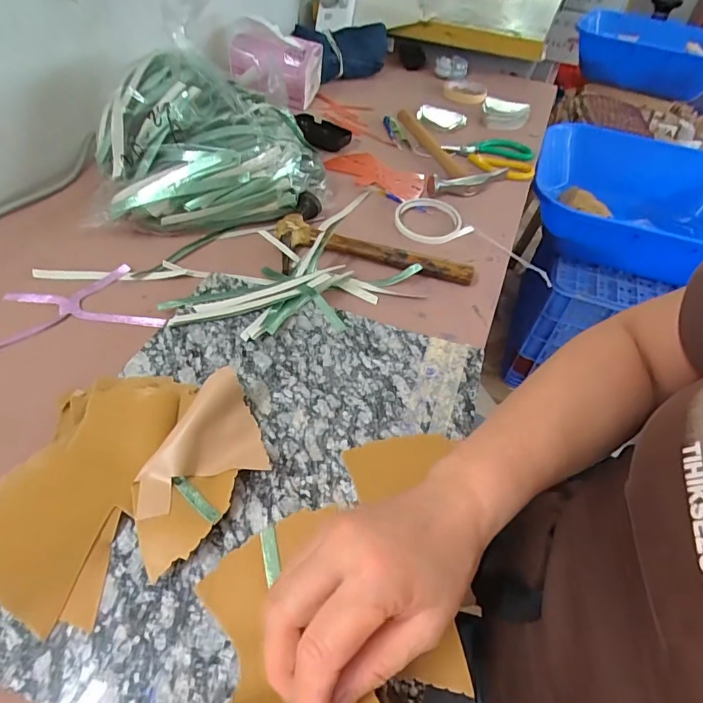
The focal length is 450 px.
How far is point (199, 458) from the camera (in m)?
0.296
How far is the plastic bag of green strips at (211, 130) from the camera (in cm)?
53.7
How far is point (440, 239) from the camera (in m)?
0.597
